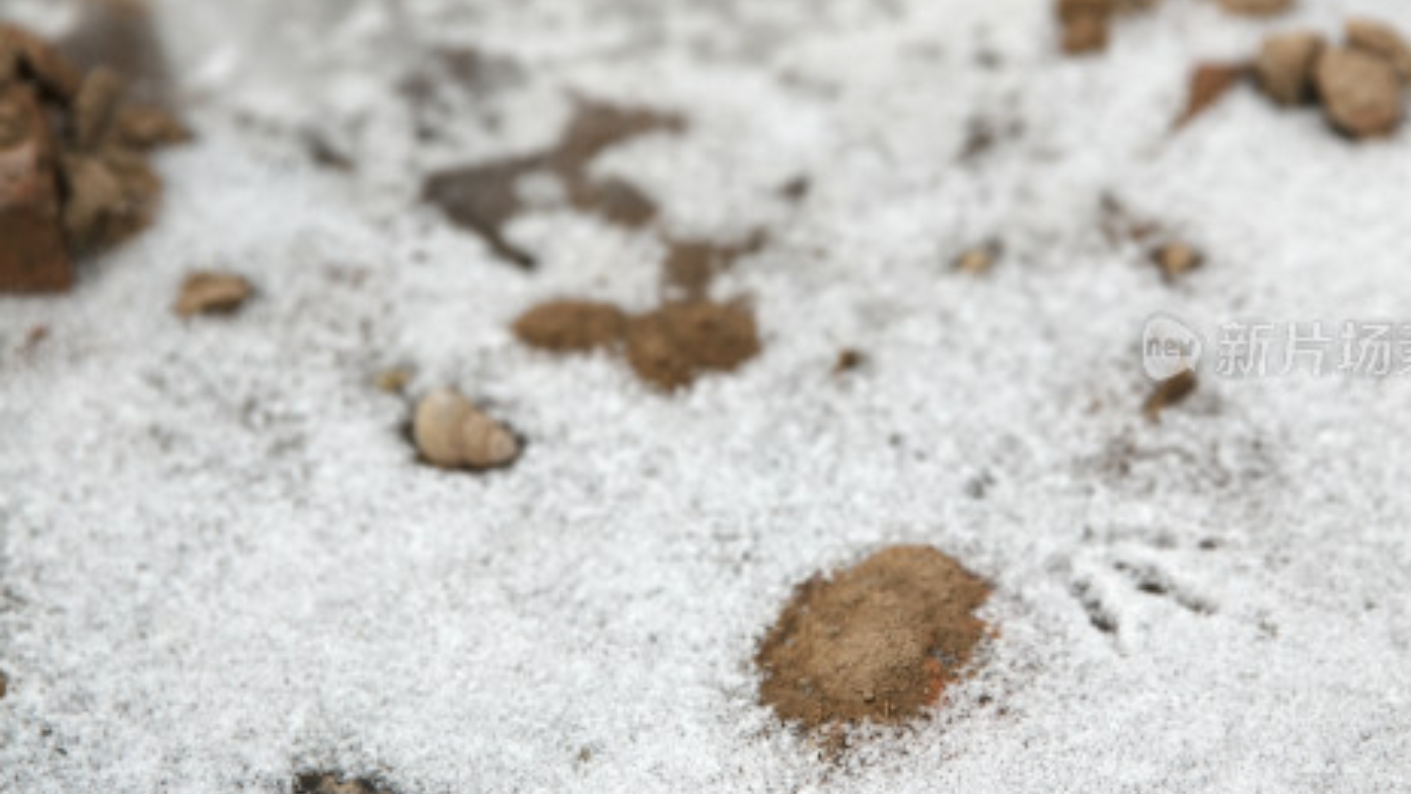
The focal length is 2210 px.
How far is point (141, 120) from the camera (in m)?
0.629
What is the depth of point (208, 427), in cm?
56.7
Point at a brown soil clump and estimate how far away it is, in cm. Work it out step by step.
Pixel: (646, 336)
Edge pixels: (512, 327), (758, 345)
Size in pixels = √((758 − 512)² + (345 − 327)²) = 247 px
True size ≈ 6.5 cm
Distance from the camera = focal length × true size ÷ size in pixels = 2210 × 6.5 ÷ 247 = 58.2 cm
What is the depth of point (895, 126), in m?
0.637
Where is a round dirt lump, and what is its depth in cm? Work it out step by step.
Pixel: (874, 640)
Edge pixels: (761, 698), (986, 582)
Size in pixels = √((986 − 761)² + (698 − 582)²) = 253 px
True size ≈ 5.9 cm
Distance from the camera = focal length × true size ÷ size in pixels = 2210 × 5.9 ÷ 253 = 51.5 cm
